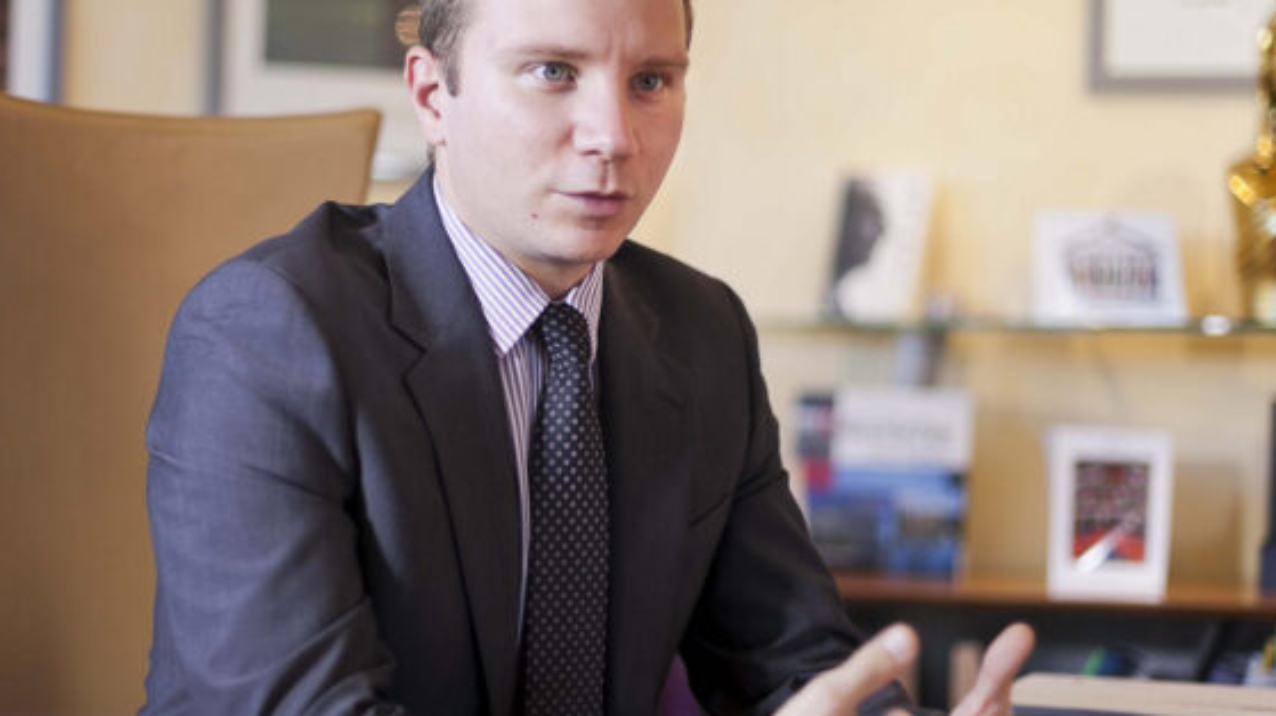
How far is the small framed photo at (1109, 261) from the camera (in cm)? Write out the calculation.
Edge pixels: (1032, 270), (1182, 270)
True size: about 24.3 cm
Apparent size = 1182 - 1032 = 150 px
Focal length: about 1880 px
Depth = focal length * true size / apparent size = 1880 * 24.3 / 150 = 304.6 cm
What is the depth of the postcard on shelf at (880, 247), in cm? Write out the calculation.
Edge pixels: (889, 170), (869, 324)
True size: about 25.9 cm
Apparent size = sqrt((889 - 869)^2 + (324 - 170)^2) = 155 px
Depth = focal length * true size / apparent size = 1880 * 25.9 / 155 = 314.1 cm
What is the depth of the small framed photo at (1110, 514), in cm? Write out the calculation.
Edge pixels: (1110, 427), (1110, 601)
True size: about 27.3 cm
Apparent size = 601 - 427 = 174 px
Depth = focal length * true size / apparent size = 1880 * 27.3 / 174 = 295.0 cm
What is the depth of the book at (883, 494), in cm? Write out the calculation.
Edge pixels: (883, 386), (883, 575)
True size: about 30.3 cm
Apparent size = 575 - 386 = 189 px
Depth = focal length * true size / apparent size = 1880 * 30.3 / 189 = 301.4 cm
